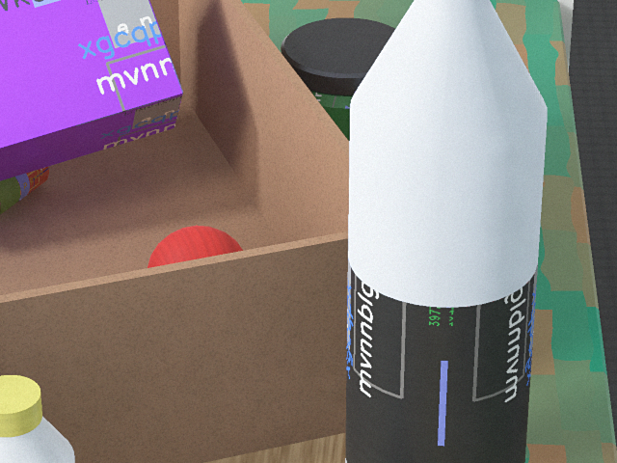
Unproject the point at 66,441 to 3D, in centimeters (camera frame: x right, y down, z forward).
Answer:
(-11.1, 9.6, 103.4)

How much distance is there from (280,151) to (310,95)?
0.222 ft

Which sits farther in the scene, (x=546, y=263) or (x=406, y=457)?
(x=546, y=263)

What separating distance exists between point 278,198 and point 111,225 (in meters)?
0.106

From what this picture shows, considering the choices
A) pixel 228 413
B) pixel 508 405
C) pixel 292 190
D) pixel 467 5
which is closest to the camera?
pixel 467 5

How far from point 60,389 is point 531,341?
0.772 ft

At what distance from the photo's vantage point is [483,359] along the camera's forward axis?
1.027 meters

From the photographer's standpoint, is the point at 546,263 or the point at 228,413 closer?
the point at 228,413

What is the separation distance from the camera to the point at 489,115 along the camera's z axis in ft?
3.183

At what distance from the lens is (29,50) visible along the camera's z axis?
4.315 feet

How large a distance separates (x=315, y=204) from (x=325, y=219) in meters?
0.016

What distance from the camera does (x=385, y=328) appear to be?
1.025 meters

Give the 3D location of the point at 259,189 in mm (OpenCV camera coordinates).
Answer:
(-30, -26, 1371)

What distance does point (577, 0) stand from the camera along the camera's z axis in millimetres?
3581

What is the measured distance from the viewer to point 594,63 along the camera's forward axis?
3.393 meters

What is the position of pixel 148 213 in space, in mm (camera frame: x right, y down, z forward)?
(-97, -11, 1375)

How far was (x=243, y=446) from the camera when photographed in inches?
46.03

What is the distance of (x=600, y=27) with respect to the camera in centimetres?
349.8

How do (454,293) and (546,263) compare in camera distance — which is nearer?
(454,293)

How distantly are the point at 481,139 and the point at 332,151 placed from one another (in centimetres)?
26.0

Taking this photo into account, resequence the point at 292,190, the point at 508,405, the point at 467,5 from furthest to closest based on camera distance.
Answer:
the point at 292,190, the point at 508,405, the point at 467,5

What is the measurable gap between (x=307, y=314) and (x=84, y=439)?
12.8 centimetres

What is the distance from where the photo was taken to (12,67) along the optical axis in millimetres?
1311
